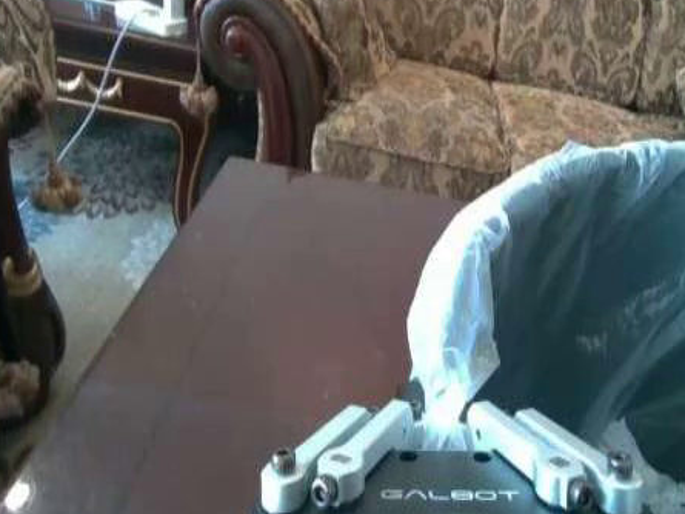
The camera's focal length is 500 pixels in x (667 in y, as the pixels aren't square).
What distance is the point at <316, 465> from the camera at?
5.3 inches.
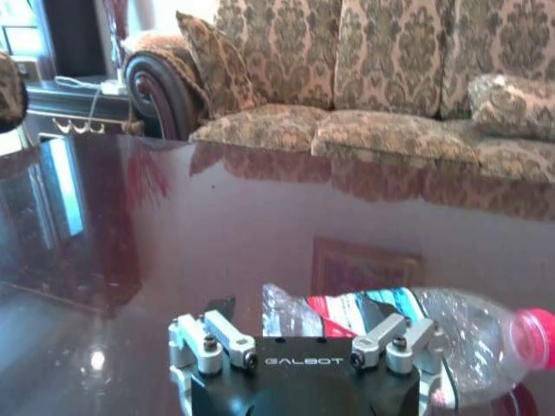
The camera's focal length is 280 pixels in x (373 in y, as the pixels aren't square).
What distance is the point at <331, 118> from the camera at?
51.0 inches.
